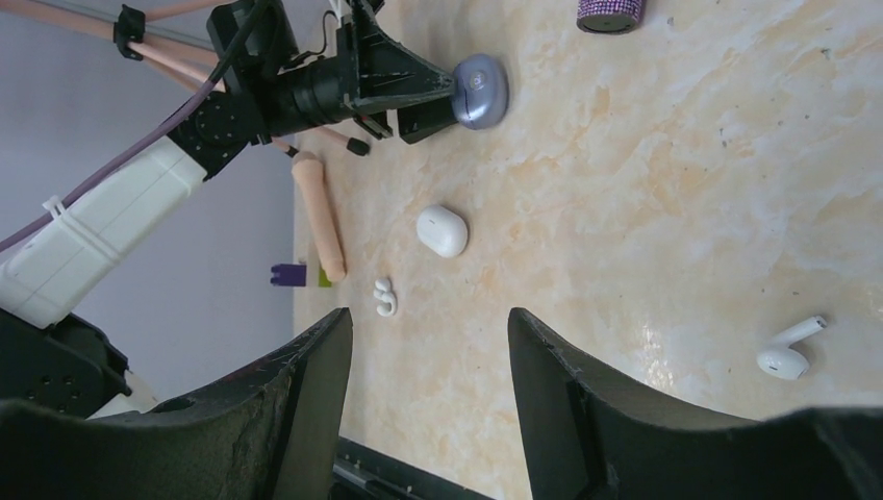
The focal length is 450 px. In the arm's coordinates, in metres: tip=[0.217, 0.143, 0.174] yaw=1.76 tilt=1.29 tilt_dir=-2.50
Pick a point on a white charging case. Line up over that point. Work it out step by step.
White charging case: at (443, 231)
Spot straight below the gripper: (690, 321)
Offset right in the picture ≈ -0.197 m
Offset up in the picture ≈ 0.083 m
Picture right, in the arm's axes = (cos(yaw), sin(yaw)) = (cos(1.76), sin(1.76)) = (-0.188, 0.982)
Picture up, in the arm's axes = (-sin(yaw), cos(yaw)) = (-0.982, -0.188)
Move = offset right × picture right + offset up × picture up = -0.197 × (-0.188, 0.982) + 0.083 × (-0.982, -0.188) = (-0.044, -0.209) m
New position = tip + move = (0.217, 0.143) + (-0.044, -0.209) = (0.173, -0.066) m
Length of the move = √((-0.044)² + (-0.209)²) = 0.214 m
Already lined up (within 0.02 m)? 0.214 ≥ 0.02, so no
